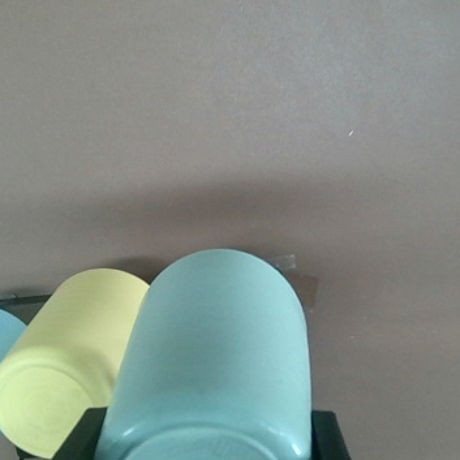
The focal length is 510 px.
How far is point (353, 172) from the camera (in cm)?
34.7
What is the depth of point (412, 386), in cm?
38.3
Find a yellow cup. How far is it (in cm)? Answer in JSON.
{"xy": [59, 372], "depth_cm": 21.8}
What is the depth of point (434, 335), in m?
0.373
